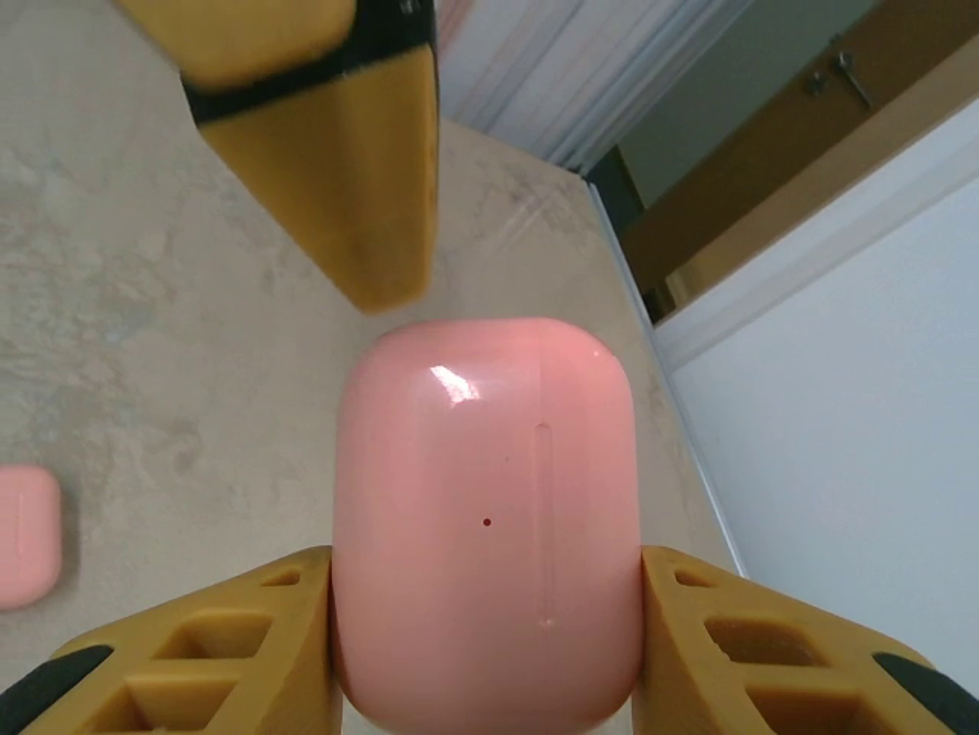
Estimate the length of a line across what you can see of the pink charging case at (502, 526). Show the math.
True size ≈ 4.3 cm
Endpoints: (334, 526), (637, 526)
Apparent size = 637 - 334 = 303 px
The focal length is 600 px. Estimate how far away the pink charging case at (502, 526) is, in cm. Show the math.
Depth = focal length · true size / apparent size = 600 · 4.3 / 303 = 8.5 cm
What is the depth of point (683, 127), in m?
2.741
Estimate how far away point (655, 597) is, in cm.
7.8
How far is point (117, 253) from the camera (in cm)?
35.7
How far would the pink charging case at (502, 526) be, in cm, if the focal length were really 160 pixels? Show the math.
Depth = focal length · true size / apparent size = 160 · 4.3 / 303 = 2.3 cm
